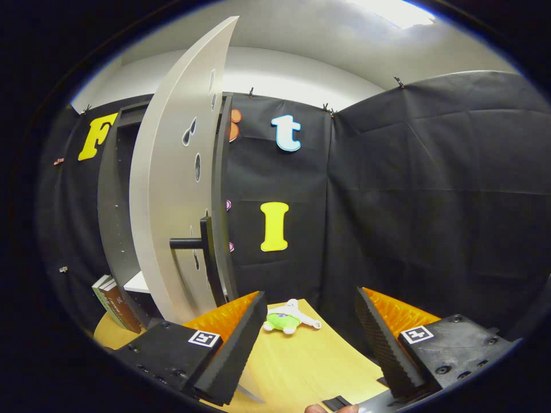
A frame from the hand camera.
deeper object, the surface at [400, 199] vs the surface at [308, 224] = surface at [308, 224]
the small green-and-white plush toy @ [286, 320]/the surface at [345, 197] farther from lens = surface at [345, 197]
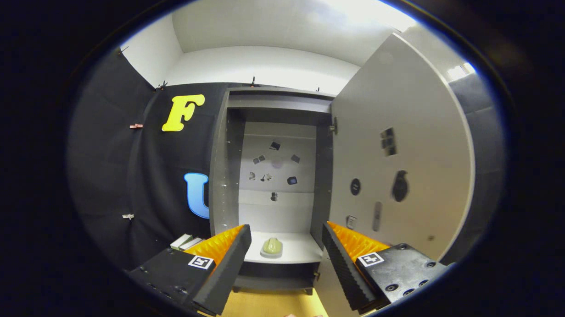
deeper object, the surface at [222, 84] vs the surface at [200, 263] = surface at [222, 84]
the surface at [293, 228]/the surface at [198, 249] farther from lens = surface at [293, 228]
